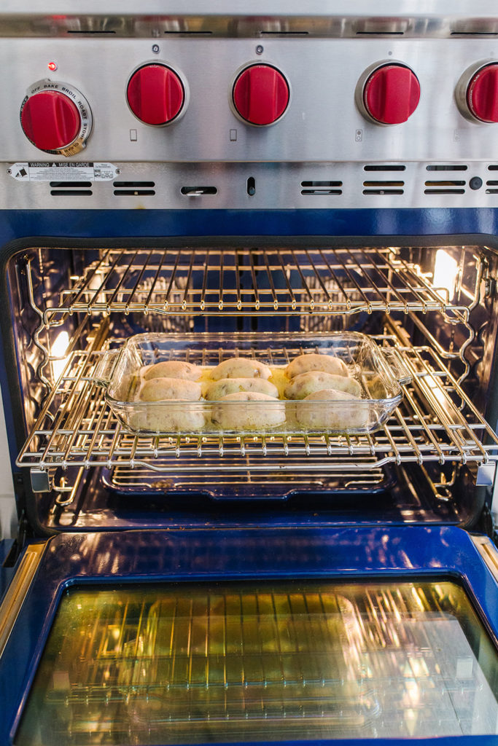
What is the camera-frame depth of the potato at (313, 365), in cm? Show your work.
Edge pixels: (285, 371), (347, 368)
Physical size across the view ~ 12.5 cm
Size in pixels = sqrt((347 - 285)**2 + (371 - 368)**2) = 62 px
Focal length ~ 650 px
Depth = focal length * physical size / size in pixels = 650 * 12.5 / 62 = 131.0 cm
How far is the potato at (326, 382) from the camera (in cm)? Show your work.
Edge pixels: (284, 389), (360, 386)
Physical size across the view ~ 14.3 cm
Size in pixels = sqrt((360 - 284)**2 + (389 - 386)**2) = 76 px
Depth = focal length * physical size / size in pixels = 650 * 14.3 / 76 = 122.3 cm
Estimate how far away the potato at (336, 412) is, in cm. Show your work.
Edge pixels: (295, 409), (368, 409)
Physical size across the view ~ 12.4 cm
Size in pixels = 368 - 295 = 73 px
Depth = focal length * physical size / size in pixels = 650 * 12.4 / 73 = 110.4 cm
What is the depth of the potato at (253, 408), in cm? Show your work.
Edge pixels: (211, 411), (285, 411)
Physical size across the view ~ 12.4 cm
Size in pixels = 285 - 211 = 74 px
Depth = focal length * physical size / size in pixels = 650 * 12.4 / 74 = 108.9 cm
